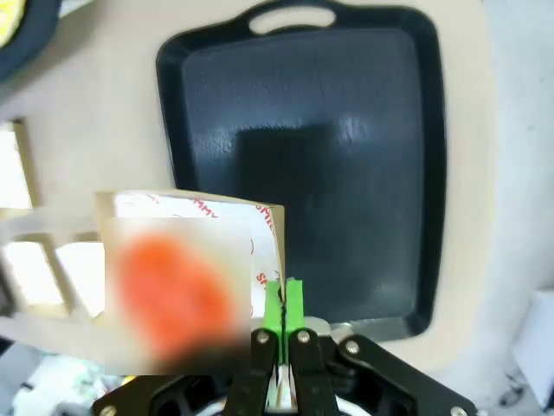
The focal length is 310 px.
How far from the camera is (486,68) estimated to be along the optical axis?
10.63 inches

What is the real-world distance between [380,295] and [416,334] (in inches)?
3.01

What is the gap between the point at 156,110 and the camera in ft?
1.076

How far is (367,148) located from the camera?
31.4 centimetres

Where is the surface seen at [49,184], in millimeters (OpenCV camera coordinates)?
(-336, -46, 377)

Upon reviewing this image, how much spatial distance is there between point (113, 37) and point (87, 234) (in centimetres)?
27.1

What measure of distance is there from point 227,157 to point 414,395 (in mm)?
300

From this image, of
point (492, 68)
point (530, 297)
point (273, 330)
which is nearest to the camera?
point (273, 330)

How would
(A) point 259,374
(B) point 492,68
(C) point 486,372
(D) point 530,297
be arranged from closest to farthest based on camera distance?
(A) point 259,374 < (B) point 492,68 < (D) point 530,297 < (C) point 486,372

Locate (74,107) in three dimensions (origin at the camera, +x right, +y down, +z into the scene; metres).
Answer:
(-0.266, -0.142, 0.335)

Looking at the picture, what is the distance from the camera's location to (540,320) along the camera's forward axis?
91.2 centimetres

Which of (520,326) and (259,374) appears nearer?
(259,374)

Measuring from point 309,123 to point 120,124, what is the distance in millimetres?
224

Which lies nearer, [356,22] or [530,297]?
[356,22]

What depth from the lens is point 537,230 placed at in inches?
30.69

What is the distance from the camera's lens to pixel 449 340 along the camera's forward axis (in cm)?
39.5

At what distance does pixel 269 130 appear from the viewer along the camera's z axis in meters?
0.319

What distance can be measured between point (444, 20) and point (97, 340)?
2.306ft

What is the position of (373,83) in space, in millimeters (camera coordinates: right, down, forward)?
(98, -134, 291)

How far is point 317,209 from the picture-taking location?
34.3 centimetres

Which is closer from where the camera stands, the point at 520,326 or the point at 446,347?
the point at 446,347

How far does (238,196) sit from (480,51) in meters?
0.325

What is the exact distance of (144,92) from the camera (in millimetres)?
322
